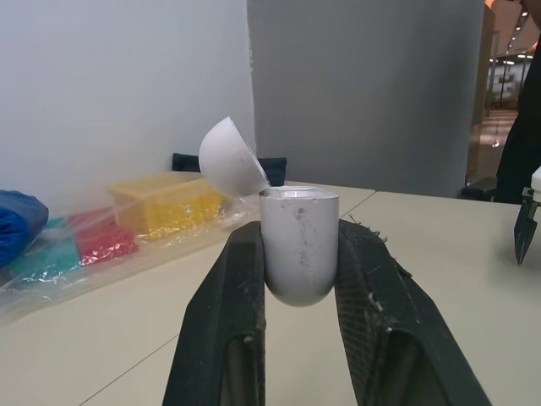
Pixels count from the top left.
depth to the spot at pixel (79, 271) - 0.388 m
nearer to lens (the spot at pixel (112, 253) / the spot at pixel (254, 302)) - the spot at pixel (254, 302)
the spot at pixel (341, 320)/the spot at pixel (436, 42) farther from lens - the spot at pixel (436, 42)
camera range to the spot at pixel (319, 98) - 0.865 m
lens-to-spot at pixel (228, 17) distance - 0.834 m
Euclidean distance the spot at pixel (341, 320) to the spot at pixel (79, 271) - 0.395 m
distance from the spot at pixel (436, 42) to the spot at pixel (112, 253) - 0.873 m
